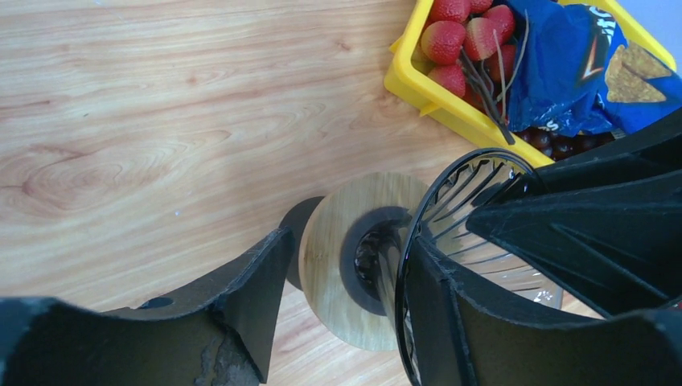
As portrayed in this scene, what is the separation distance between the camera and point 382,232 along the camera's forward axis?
0.628 ft

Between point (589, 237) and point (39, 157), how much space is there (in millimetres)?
347

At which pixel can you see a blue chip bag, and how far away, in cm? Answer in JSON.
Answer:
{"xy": [563, 72], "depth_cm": 31.5}

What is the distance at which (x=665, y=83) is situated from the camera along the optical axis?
0.36 meters

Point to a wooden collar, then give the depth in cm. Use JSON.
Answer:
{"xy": [330, 266], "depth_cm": 18.1}

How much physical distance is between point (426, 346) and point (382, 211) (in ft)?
0.31

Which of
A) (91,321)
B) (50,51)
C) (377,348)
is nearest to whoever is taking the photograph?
(91,321)

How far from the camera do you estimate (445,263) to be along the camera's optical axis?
0.344 ft

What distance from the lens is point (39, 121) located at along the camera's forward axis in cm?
25.4

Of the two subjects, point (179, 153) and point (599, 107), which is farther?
point (599, 107)

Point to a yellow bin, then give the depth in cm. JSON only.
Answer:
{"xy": [410, 76], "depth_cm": 30.4}

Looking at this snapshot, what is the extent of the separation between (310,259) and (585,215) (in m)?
0.12

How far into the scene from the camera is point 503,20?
0.34 metres

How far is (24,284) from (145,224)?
86mm

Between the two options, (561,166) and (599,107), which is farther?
(599,107)

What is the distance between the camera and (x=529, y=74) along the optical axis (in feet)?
1.03

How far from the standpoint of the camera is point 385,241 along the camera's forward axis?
0.18 m

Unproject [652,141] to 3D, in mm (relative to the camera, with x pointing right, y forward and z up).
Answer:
(124, 140, 22)

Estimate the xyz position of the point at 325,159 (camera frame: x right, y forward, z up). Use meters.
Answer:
(-0.021, 0.336, 0.035)

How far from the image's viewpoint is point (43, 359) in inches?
1.34
